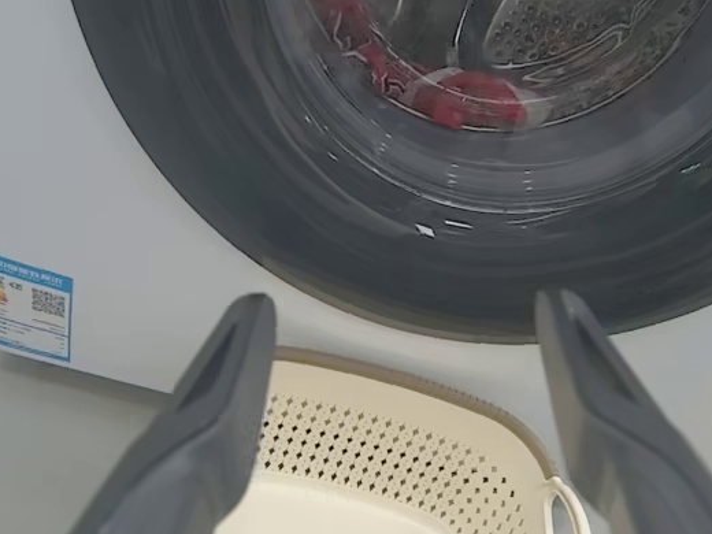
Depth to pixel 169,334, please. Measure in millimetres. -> About 536 millimetres.
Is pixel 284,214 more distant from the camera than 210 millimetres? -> Yes.
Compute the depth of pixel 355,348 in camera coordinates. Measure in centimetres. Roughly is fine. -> About 52 centimetres.
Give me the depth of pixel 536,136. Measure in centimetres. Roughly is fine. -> About 45 centimetres.
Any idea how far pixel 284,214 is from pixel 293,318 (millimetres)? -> About 121 millimetres.
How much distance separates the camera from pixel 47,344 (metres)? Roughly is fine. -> About 0.56 metres.
